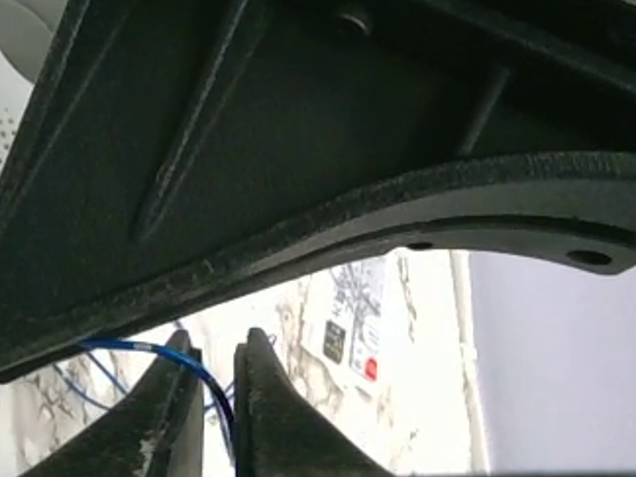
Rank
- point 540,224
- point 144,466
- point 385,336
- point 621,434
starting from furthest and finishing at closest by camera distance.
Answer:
point 621,434 > point 385,336 > point 540,224 > point 144,466

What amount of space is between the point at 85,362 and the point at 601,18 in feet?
0.971

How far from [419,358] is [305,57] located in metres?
0.487

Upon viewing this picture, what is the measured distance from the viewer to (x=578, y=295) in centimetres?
63.9

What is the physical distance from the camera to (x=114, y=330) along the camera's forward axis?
0.387ft

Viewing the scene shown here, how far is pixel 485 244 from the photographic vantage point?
14.0cm

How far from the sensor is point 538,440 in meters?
0.632

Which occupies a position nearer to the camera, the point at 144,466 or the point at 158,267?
the point at 144,466

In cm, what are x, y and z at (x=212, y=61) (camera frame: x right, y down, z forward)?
(-1.5, -2.6, 11.2)

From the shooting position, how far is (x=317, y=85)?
11.9 centimetres

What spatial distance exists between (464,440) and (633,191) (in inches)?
21.02

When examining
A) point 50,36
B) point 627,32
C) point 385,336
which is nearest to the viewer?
point 627,32

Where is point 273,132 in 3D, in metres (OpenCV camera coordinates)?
(-0.007, -0.016, 0.118)

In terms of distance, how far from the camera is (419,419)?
56.4 cm

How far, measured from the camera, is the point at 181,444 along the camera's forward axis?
8.8 centimetres

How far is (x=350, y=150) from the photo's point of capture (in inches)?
4.63

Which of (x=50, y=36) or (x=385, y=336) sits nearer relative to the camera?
(x=50, y=36)

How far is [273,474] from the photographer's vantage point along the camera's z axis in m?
0.077

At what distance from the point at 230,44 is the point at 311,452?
6.0 centimetres

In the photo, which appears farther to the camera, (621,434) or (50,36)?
(621,434)

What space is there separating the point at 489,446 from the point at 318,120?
57.7cm

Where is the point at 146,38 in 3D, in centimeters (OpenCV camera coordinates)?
(-2.7, -3.1, 11.9)

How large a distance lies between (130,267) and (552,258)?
7.7 centimetres
